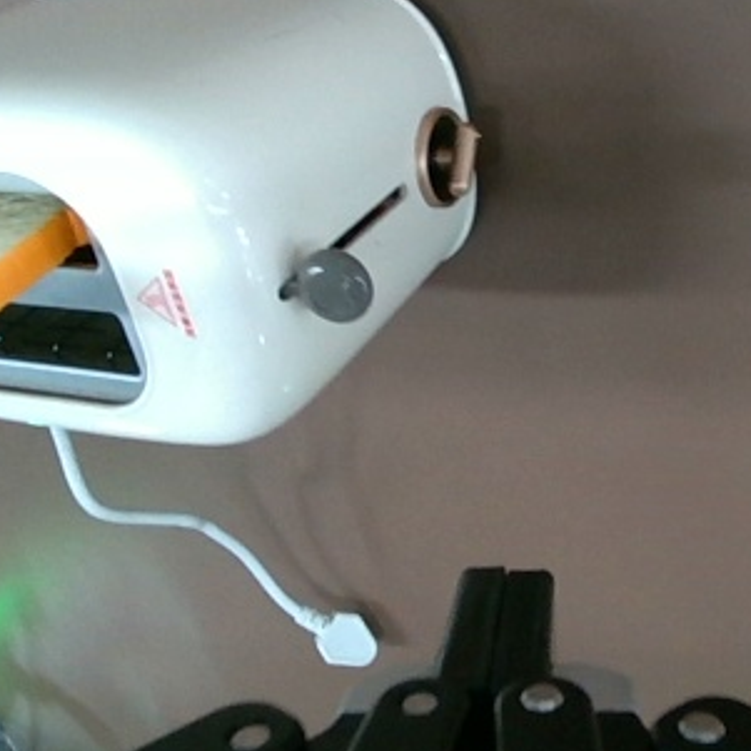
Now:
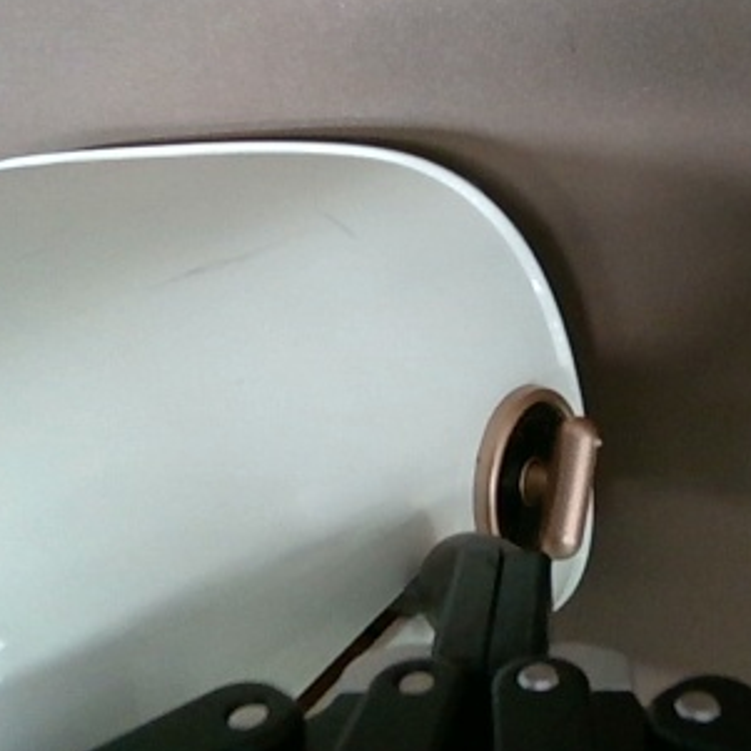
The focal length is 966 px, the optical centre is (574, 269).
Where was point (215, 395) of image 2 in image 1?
[295, 90]
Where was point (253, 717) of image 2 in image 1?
on the gripper
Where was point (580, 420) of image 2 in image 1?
[467, 124]
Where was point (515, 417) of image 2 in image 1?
[431, 124]
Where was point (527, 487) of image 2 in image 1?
[441, 162]
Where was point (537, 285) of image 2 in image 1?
[436, 50]
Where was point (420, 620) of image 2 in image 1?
[391, 208]
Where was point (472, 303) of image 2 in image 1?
[402, 57]
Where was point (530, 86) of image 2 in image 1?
out of view
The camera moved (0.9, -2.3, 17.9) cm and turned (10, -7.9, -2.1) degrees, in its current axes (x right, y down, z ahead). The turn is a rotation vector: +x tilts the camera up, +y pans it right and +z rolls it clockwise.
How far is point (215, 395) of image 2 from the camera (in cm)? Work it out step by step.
In image 1: (295, 90)
Lens distortion: small
With the camera's turn undone = (295, 90) rotated by (-10, 7.9, 2.1) degrees = (442, 256)
Shift in x = 442 − 215 = 227 px
Pixels from centre = 442 − 574 = -132 px
Depth = (focal length × move right − pixels from centre × move ahead) / shift = (966 × 0.9 − (-132) × 17.9) / 227 = (869.4 − (-2362.8)) / 227 = 3232.2 / 227 = 14.2 cm
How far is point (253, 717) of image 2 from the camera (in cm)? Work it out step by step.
In image 1: it moves with the camera, so can't triangulate
Estimated depth ≈ 10.5 cm
